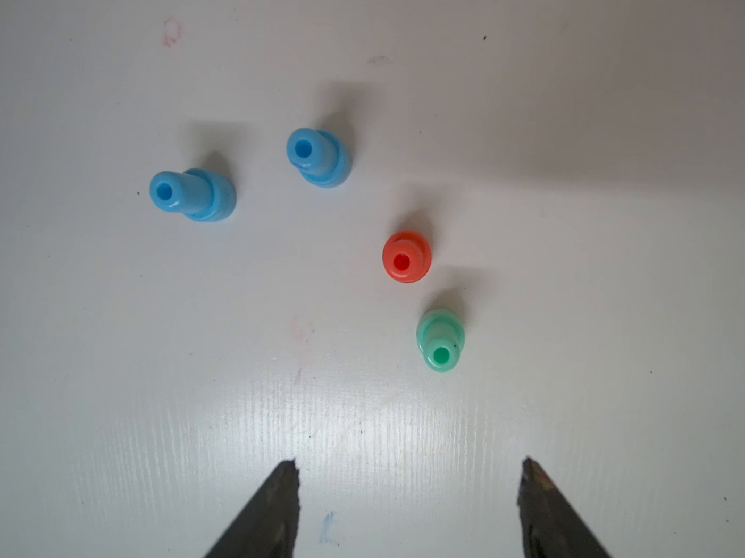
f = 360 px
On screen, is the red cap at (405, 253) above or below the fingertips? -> The red cap at (405, 253) appears above the fingertips in the image.
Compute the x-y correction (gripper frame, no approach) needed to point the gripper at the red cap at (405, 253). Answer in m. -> Shift 0.003 meters to the left and 0.025 meters up.
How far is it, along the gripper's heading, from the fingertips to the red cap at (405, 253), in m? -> Estimated 0.093 meters.
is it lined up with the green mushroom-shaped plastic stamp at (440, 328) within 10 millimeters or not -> No
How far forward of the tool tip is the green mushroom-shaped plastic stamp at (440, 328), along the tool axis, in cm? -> It's 9.3 centimeters.
